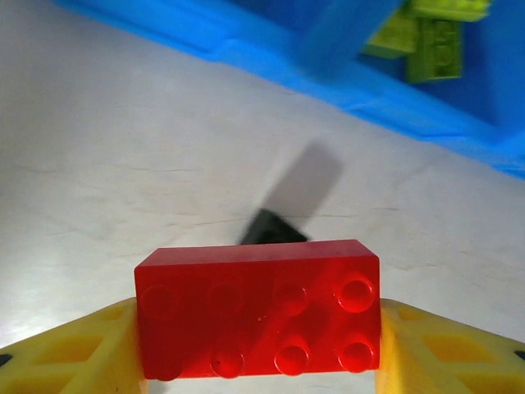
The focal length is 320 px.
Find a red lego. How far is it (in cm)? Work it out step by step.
Pixel: (277, 308)
Edges: (138, 315), (379, 305)
Apparent size = √((379 − 138)² + (315 − 305)²) = 241 px
Actual size ≈ 6.1 cm
Depth = focal length × actual size ÷ apparent size = 320 × 6.1 ÷ 241 = 8.1 cm
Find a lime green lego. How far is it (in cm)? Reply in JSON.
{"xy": [436, 61], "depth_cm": 21.9}
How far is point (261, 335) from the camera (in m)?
0.08
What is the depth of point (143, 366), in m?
0.08
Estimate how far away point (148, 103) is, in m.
0.18
